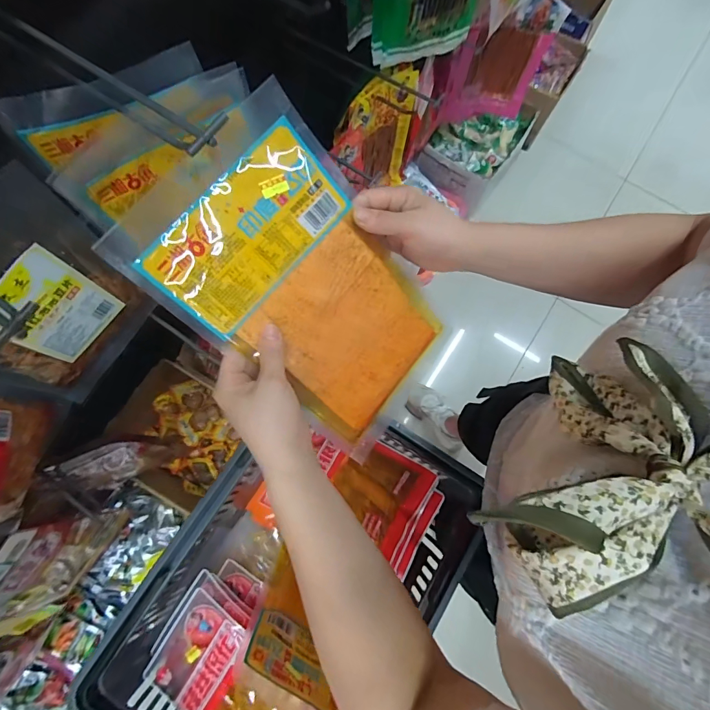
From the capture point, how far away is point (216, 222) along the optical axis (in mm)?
291

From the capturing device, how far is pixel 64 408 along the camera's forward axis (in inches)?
19.03

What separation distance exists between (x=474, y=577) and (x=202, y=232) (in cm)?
56.8

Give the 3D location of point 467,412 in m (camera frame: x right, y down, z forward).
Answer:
(0.285, 0.147, 0.972)

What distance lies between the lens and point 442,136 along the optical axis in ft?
3.69

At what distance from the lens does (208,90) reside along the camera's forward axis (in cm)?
33.5

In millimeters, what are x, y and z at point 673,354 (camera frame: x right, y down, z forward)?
(159, 0, 192)

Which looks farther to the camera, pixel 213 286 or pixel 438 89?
pixel 438 89

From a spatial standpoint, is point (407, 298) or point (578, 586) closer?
point (578, 586)

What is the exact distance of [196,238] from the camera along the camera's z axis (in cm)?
28.8

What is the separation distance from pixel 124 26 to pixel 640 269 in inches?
30.67

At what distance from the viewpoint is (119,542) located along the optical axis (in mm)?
822

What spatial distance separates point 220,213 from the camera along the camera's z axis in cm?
29.1

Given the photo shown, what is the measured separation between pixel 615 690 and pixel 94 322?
1.735 ft

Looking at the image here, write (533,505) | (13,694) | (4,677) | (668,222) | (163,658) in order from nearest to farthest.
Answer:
(533,505), (668,222), (163,658), (4,677), (13,694)

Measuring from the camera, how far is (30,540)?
535mm

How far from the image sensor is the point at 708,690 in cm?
12.6

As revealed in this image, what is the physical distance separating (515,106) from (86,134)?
99.1 cm

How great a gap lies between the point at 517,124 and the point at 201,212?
1191mm

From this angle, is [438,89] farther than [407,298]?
Yes

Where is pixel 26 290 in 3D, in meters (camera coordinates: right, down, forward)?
(-0.309, -0.061, 0.361)

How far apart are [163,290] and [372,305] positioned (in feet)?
0.57

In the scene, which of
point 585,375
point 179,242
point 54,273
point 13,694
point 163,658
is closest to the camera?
point 585,375
